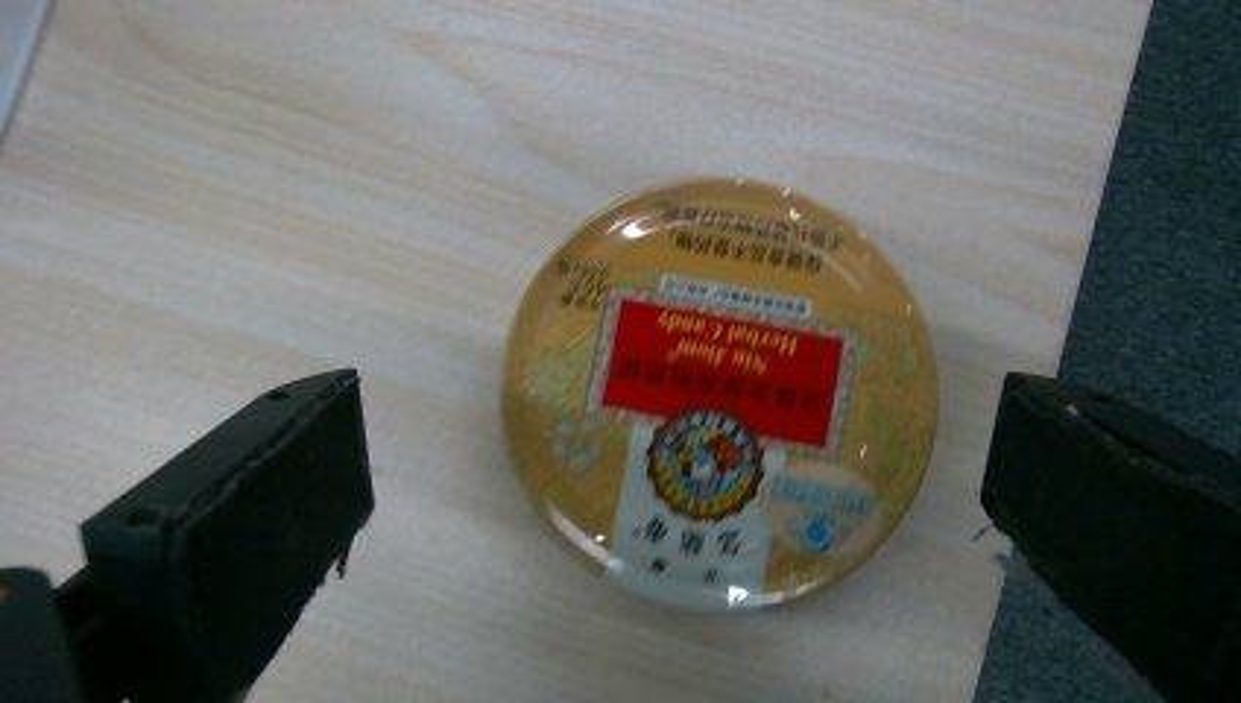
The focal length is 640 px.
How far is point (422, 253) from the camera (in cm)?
13.3
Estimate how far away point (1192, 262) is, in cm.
65.3
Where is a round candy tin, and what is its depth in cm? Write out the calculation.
Pixel: (721, 388)
Edge pixels: (504, 393), (935, 393)
Apparent size = 935 − 504 = 431 px
Actual size ≈ 6.9 cm
Distance from the camera = focal length × actual size / apparent size = 640 × 6.9 / 431 = 10.2 cm
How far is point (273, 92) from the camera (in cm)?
13.6
